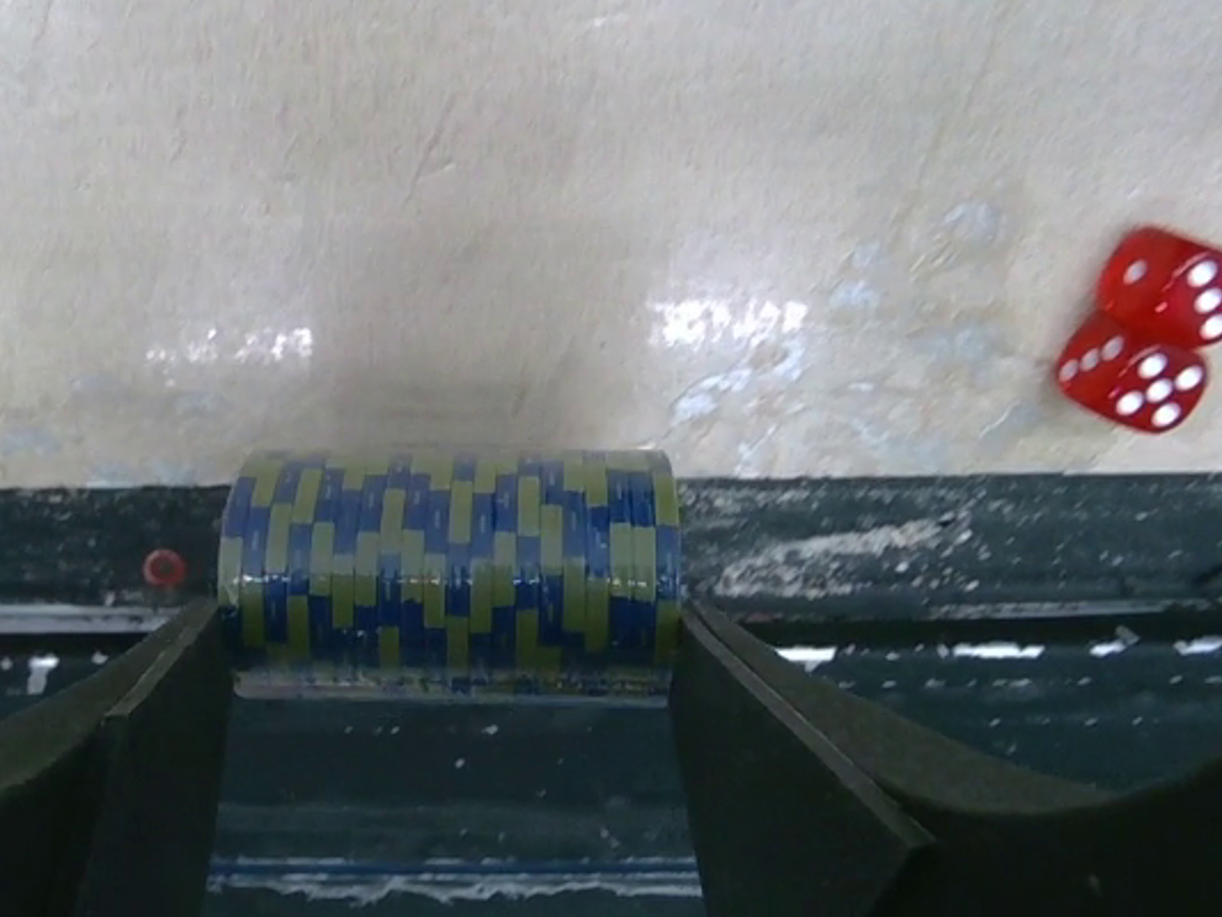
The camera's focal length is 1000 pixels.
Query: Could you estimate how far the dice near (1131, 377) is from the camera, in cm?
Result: 17.9
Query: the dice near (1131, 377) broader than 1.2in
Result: No.
